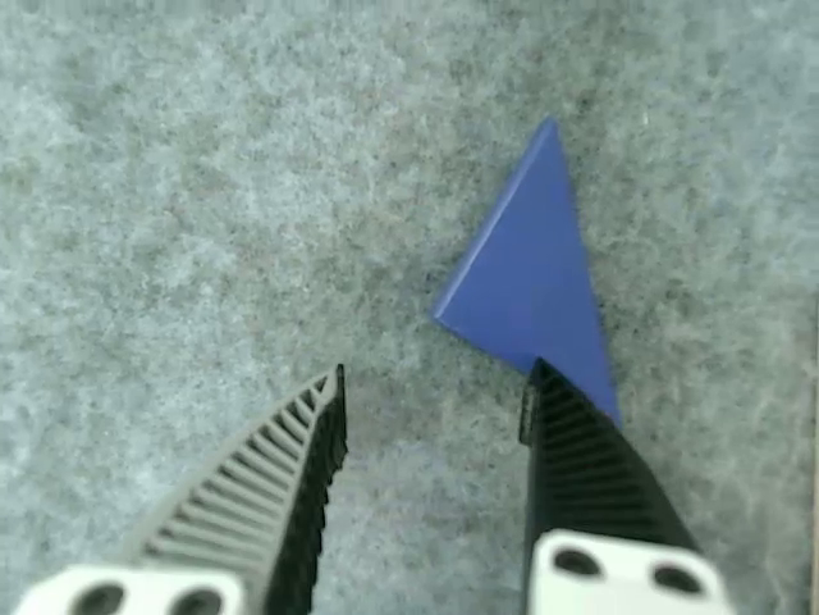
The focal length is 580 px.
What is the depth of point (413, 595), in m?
0.138
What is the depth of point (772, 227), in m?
0.135
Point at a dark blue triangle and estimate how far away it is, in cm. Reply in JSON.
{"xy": [518, 295], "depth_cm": 12.3}
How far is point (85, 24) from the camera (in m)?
0.119
